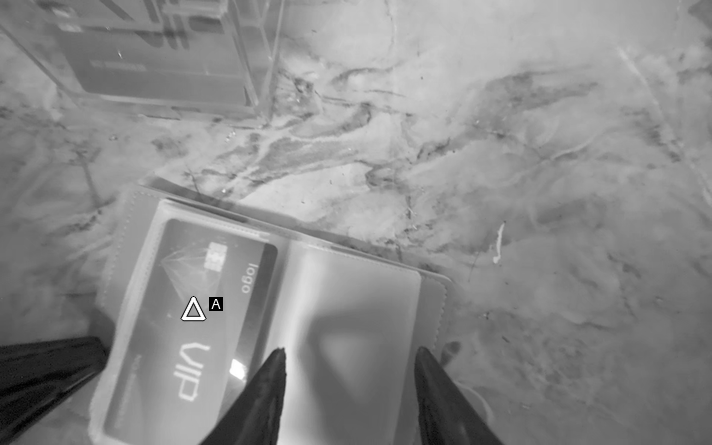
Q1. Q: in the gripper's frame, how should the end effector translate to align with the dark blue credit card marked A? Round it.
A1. Move 7 centimeters left and 1 centimeter up.

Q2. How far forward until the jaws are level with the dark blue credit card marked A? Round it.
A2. 2 centimeters more.

